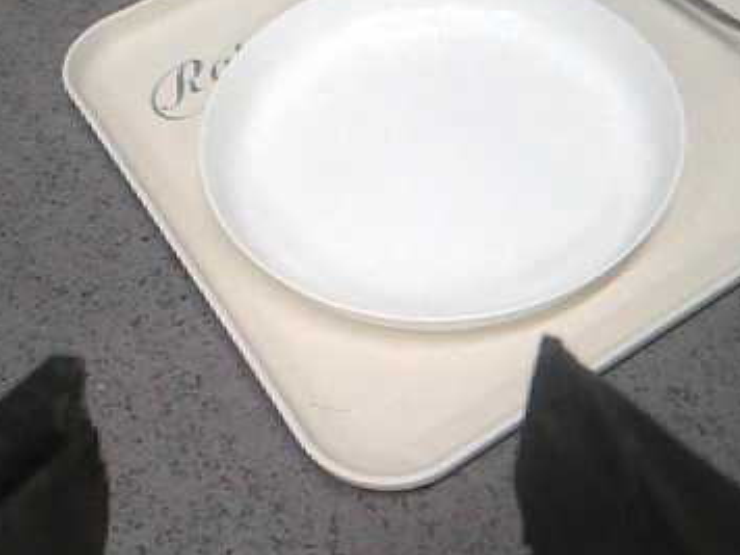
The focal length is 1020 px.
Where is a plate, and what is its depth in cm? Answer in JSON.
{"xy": [445, 144], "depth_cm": 40.7}
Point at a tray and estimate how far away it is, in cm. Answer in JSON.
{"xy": [385, 404], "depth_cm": 34.0}
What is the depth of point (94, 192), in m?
0.419
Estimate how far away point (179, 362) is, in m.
0.361
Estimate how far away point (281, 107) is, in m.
0.428
